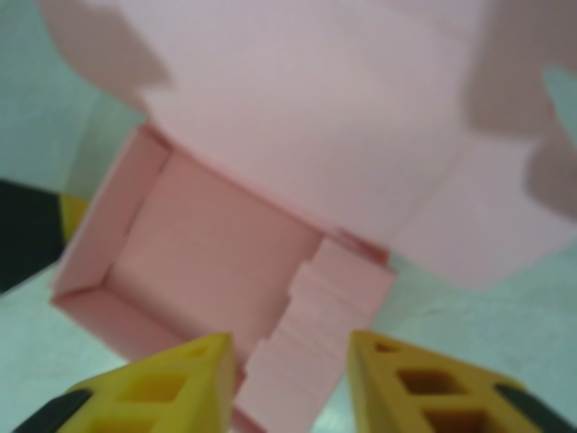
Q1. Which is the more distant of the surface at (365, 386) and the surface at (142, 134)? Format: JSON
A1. {"estimate": "surface at (142, 134)"}

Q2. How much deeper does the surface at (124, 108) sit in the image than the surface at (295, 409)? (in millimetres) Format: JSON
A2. {"estimate_mm": 60}

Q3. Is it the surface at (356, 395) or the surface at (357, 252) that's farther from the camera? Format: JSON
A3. {"estimate": "surface at (357, 252)"}

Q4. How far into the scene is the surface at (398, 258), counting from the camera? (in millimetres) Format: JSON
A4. {"estimate_mm": 207}

